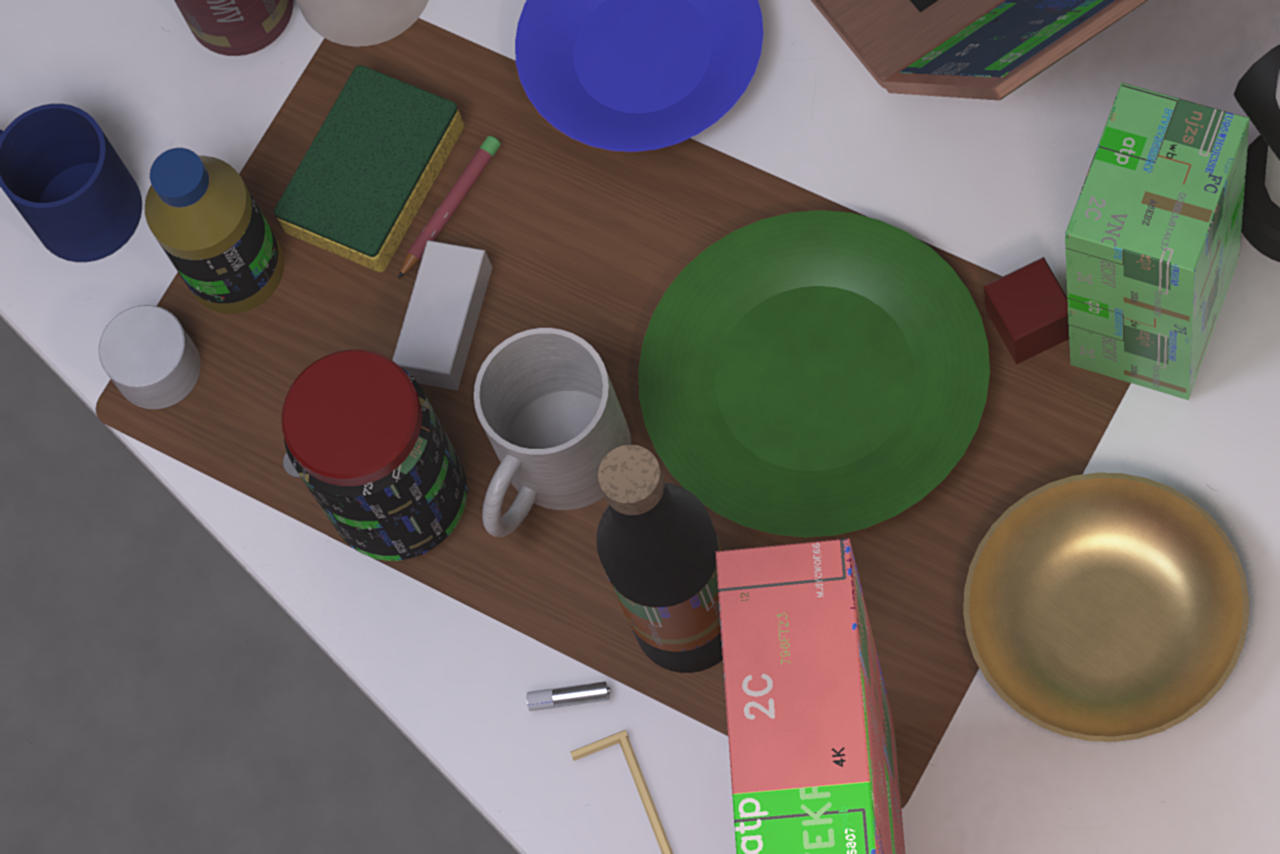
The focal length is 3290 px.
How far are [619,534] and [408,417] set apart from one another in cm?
15.2

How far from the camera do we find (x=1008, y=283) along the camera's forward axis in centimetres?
180.2

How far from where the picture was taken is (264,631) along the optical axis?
278.3cm

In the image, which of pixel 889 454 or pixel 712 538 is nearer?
pixel 712 538

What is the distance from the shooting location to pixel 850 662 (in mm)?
1456

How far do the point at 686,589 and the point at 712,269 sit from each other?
0.843 ft

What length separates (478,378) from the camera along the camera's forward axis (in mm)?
1769

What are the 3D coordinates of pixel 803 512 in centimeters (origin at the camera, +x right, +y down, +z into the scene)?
(8.9, 4.7, 179.7)

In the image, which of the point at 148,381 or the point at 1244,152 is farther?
the point at 148,381

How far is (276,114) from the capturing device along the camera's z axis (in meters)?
1.95

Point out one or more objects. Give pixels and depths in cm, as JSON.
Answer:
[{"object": "bottle", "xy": [212, 231], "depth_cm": 181.4}, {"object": "box", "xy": [443, 314], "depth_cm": 185.5}]

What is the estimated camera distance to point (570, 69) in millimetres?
1923

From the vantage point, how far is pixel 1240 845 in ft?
5.61

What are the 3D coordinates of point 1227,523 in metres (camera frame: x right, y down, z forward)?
(0.317, 0.052, 1.775)

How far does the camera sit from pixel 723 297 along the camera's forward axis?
6.076 ft

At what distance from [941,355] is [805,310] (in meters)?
0.08

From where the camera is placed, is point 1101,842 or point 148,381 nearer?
point 1101,842

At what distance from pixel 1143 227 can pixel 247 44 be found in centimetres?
58.0
